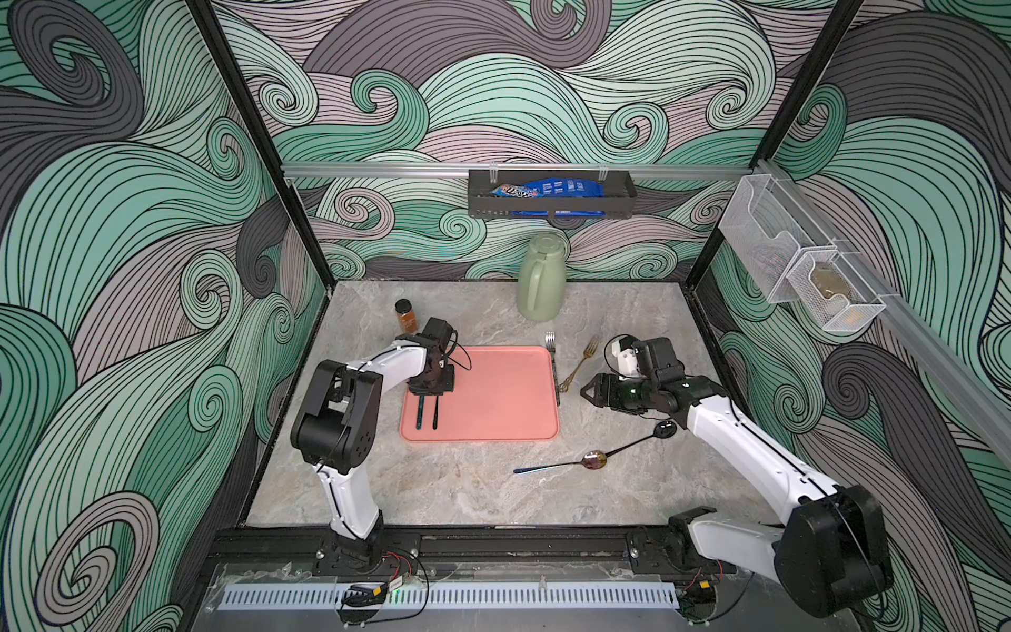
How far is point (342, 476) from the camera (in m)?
0.516
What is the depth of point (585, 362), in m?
1.048
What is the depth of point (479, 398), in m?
0.961
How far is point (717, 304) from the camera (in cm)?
115.8
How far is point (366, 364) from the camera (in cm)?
55.9
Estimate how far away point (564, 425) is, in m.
0.927
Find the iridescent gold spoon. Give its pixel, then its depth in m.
(594, 460), 0.849 m
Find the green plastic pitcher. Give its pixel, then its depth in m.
(541, 293), 1.028 m
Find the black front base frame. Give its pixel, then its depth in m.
(402, 545), 0.752 m
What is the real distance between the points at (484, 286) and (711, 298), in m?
0.708
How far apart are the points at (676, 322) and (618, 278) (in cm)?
23.6
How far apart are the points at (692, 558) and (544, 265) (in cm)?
66.3
